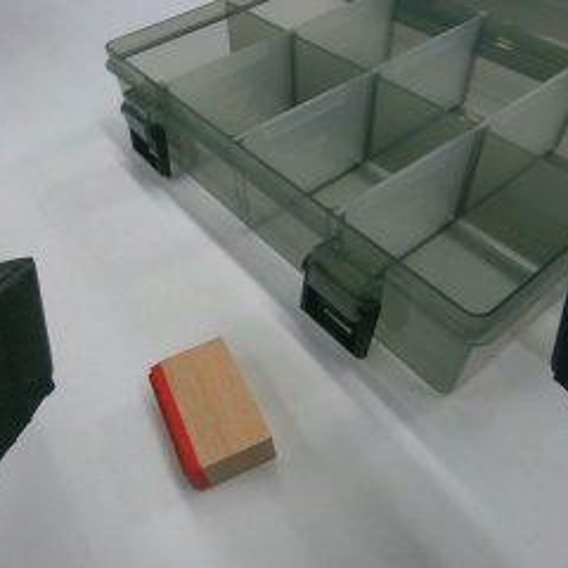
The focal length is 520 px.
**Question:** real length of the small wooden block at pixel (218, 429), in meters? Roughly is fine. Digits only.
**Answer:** 0.04

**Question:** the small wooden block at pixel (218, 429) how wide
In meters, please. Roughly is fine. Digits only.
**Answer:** 0.02

